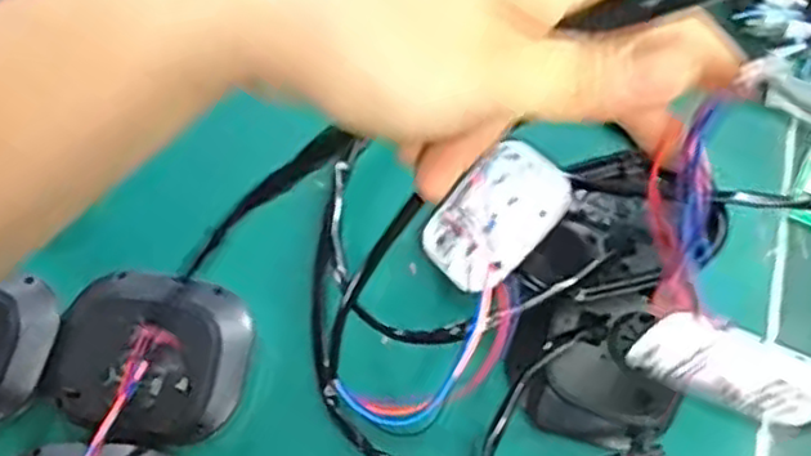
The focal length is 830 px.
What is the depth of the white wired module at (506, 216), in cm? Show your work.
Edges: (549, 159), (442, 273)
Physical size ≈ 11.0 cm
Apparent size = √((549 - 442)² + (273 - 159)²) = 156 px
Depth = focal length × physical size / apparent size = 830 × 11.0 / 156 = 58.5 cm
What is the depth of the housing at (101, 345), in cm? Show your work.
Edges: (48, 358), (250, 358)
Physical size ≈ 14.4 cm
Apparent size = 250 - 48 = 202 px
Depth = focal length × physical size / apparent size = 830 × 14.4 / 202 = 59.2 cm
